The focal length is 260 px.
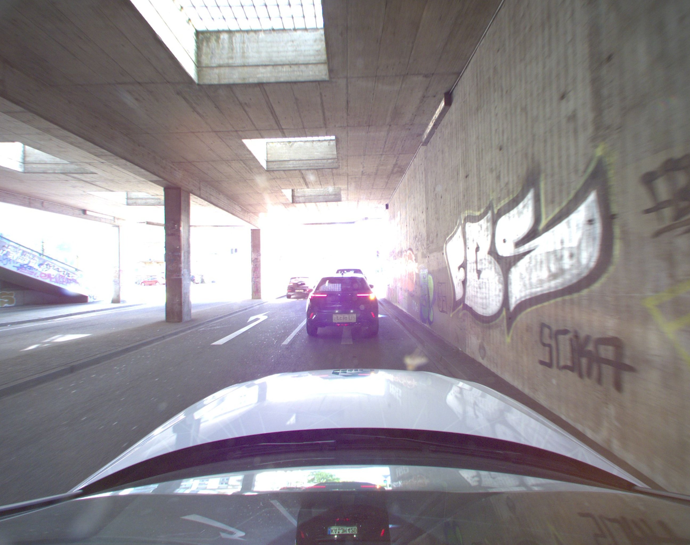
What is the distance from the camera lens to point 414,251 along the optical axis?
7939 millimetres

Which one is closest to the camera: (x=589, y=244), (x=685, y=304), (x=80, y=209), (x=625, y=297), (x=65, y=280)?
(x=685, y=304)

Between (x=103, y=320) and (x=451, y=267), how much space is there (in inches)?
459

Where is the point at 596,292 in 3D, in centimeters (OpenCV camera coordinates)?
(204, 17, 214)

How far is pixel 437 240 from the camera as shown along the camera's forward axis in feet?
19.3

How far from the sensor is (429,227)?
6.45m

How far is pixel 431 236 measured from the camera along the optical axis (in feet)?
20.6

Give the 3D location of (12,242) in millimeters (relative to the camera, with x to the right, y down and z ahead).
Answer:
(-15228, -1253, 11647)

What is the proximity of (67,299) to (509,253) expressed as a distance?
71.1ft

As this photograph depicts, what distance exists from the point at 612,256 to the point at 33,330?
1303cm

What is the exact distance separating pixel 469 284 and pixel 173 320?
8137mm

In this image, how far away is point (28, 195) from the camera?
10436mm

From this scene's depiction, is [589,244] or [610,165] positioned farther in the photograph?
[589,244]

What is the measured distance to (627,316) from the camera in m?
1.89

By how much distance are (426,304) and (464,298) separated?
7.53 ft

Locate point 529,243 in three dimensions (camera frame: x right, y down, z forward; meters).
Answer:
(2.03, -0.31, 2.92)

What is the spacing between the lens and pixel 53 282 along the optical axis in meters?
13.1

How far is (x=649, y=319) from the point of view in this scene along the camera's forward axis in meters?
1.76

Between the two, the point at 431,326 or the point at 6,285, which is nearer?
the point at 431,326

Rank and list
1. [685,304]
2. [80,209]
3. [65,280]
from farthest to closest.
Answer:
[65,280], [80,209], [685,304]

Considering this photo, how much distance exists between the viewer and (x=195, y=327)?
7.43m

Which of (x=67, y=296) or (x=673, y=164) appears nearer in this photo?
(x=673, y=164)

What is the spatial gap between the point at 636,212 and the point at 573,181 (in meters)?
0.65
